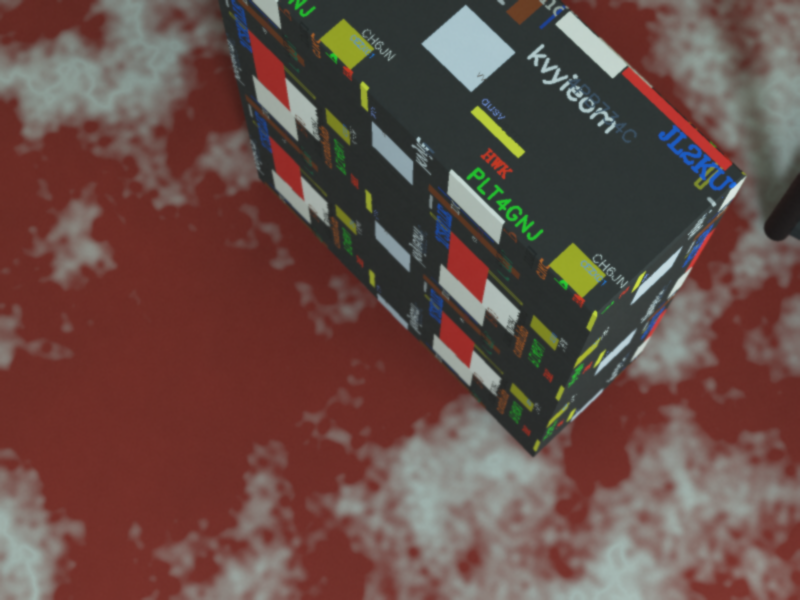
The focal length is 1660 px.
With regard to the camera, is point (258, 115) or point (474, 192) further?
point (258, 115)

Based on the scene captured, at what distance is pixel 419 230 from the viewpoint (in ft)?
1.758

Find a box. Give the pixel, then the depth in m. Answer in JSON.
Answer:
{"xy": [484, 183], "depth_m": 0.460}

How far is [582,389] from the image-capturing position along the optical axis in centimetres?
58.7

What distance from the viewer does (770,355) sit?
2.190ft

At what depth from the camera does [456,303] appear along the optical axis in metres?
0.568

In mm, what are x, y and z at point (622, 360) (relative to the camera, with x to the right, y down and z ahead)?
(83, 23, 621)

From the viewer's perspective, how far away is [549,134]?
0.463 metres

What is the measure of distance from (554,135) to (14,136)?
30.6 cm

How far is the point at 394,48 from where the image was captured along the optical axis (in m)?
0.470

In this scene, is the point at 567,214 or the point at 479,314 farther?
the point at 479,314

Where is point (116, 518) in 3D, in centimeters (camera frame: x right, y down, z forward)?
(-11.0, 8.5, 64.9)

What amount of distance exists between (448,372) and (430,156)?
212 mm

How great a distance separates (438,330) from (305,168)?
79mm

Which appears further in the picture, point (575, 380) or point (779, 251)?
point (779, 251)

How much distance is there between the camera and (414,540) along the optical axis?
25.47 inches

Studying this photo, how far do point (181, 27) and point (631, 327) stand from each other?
26.2 centimetres

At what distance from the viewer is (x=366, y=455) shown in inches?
25.82
